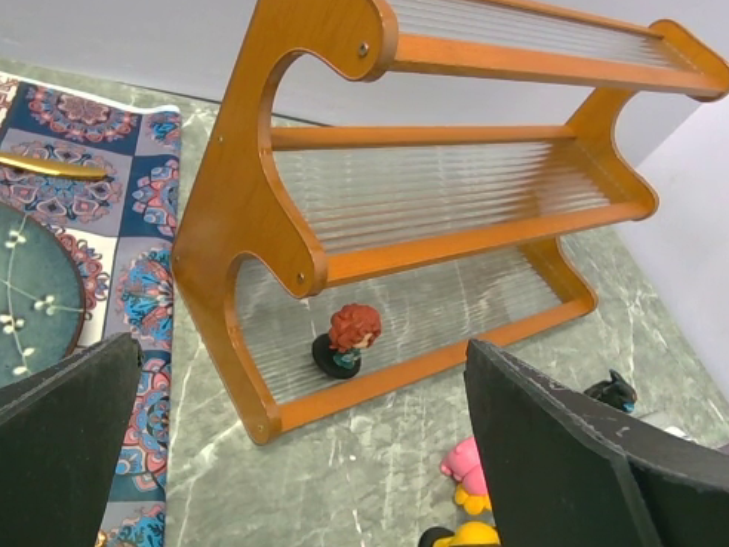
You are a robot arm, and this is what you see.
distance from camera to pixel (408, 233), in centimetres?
44.4
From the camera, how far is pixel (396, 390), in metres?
0.546
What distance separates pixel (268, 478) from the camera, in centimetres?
43.3
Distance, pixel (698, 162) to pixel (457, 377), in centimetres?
59.3
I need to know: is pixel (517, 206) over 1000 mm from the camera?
No.
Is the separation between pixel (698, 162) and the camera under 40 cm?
No.
